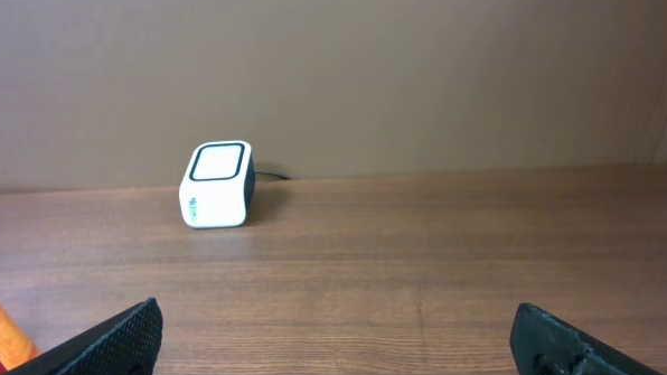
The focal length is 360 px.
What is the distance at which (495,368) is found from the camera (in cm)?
28.6

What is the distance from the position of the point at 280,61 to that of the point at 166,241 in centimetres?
31.4

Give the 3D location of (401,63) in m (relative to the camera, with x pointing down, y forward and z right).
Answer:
(-0.193, 0.562, 0.106)

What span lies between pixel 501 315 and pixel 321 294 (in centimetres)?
17.4

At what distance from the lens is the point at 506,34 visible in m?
0.541

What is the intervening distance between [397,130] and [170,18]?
392mm

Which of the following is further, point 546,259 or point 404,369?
point 546,259

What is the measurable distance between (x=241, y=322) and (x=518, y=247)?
0.323 metres

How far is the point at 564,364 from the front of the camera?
73 millimetres

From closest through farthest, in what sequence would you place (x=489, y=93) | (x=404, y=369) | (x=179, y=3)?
(x=404, y=369) → (x=179, y=3) → (x=489, y=93)

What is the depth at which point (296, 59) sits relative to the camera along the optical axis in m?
0.564

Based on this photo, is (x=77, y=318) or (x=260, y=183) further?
(x=260, y=183)

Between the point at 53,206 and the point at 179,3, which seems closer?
the point at 179,3

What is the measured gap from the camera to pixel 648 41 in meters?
0.542

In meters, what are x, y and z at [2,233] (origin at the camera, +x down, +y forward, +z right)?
(0.068, 0.538, -0.490)

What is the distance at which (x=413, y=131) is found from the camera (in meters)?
0.610

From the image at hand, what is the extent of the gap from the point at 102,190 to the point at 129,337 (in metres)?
0.685

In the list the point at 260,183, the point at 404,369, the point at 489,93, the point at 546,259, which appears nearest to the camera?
the point at 404,369

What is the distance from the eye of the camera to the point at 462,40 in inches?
21.52

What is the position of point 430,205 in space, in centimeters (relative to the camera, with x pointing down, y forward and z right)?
(2.6, 53.3, 14.2)

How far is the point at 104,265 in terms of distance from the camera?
0.447 m

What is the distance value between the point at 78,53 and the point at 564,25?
2.448 feet

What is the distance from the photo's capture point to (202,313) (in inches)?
14.24
